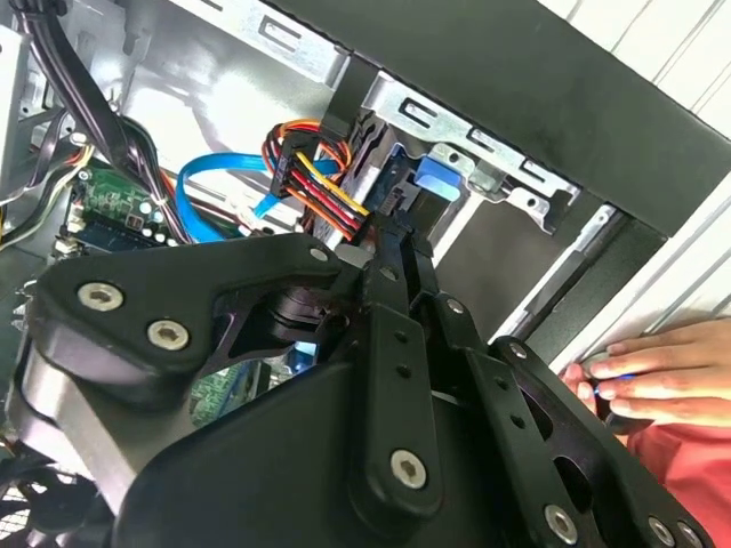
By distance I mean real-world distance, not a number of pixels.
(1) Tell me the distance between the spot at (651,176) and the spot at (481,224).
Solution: About 0.138 m
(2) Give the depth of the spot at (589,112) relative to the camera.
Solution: About 0.141 m
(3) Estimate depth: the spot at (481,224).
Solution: About 0.288 m
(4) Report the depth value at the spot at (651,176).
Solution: About 0.152 m
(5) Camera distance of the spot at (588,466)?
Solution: About 0.091 m
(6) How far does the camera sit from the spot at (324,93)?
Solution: About 0.297 m
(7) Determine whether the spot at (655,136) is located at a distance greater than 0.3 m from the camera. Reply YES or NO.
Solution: NO
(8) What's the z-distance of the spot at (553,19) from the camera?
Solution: About 0.128 m
